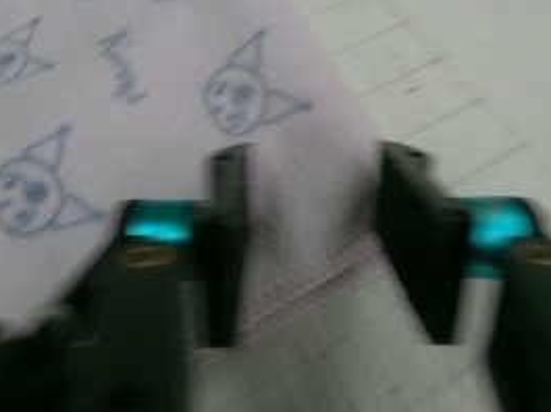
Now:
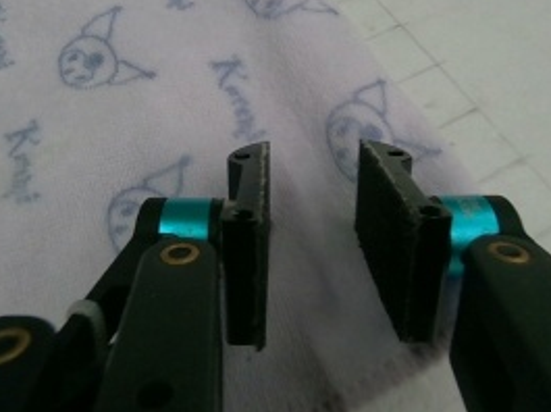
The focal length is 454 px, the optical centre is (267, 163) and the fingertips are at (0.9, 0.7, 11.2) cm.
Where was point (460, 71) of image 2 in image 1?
[427, 27]
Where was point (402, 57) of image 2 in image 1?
[372, 17]
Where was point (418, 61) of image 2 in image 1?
[385, 21]
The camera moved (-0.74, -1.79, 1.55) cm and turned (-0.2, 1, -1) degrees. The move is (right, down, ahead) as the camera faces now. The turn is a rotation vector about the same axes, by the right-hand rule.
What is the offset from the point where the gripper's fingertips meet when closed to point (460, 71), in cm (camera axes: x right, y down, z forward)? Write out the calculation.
Same point in image 1: (427, 27)
Lens distortion: small
With the camera's turn undone = (427, 27) rotated by (0.2, -1, 1) degrees = (421, 29)
Parallax in y = 29 - 71 = -42 px
Pixels from centre = 29 - 163 = -134 px
Depth = (focal length · move down - pixels from centre · move ahead) / parallax = (454 · (-1.79) - (-134) · 1.55) / (-42) = (-812.66 - (-207.7)) / (-42) = -604.96 / (-42) = 14.4 cm
Right of the camera = (x - centre x) · depth / focal length = (460 - 267) · 14.4 / 454 = 6.1 cm
Down from the camera = (y - centre y) · depth / focal length = (71 - 163) · 14.4 / 454 = -2.9 cm
From the fingertips = (right, down, depth) - fingertips = (6.1, -2.9, 14.4) - (0.9, 0.7, 11.2) = (5.2, -3.6, 3.2) cm
Would the fingertips close on that exact spot? no
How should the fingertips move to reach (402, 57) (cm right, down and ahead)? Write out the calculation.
Same point in image 1: (372, 17)
Lens distortion: small
With the camera's turn undone = (372, 17) rotated by (0.2, -1, 1) degrees = (366, 18)
Parallax in y = 18 - 57 = -39 px
Pixels from centre = 18 - 163 = -145 px
Depth = (focal length · move down - pixels from centre · move ahead) / parallax = (454 · (-1.79) - (-145) · 1.55) / (-39) = (-812.66 - (-224.75)) / (-39) = -587.91 / (-39) = 15.1 cm
Right of the camera = (x - centre x) · depth / focal length = (402 - 267) · 15.1 / 454 = 4.5 cm
Down from the camera = (y - centre y) · depth / focal length = (57 - 163) · 15.1 / 454 = -3.5 cm
From the fingertips = (right, down, depth) - fingertips = (4.5, -3.5, 15.1) - (0.9, 0.7, 11.2) = (3.6, -4.2, 3.9) cm
Would the fingertips close on that exact spot? no
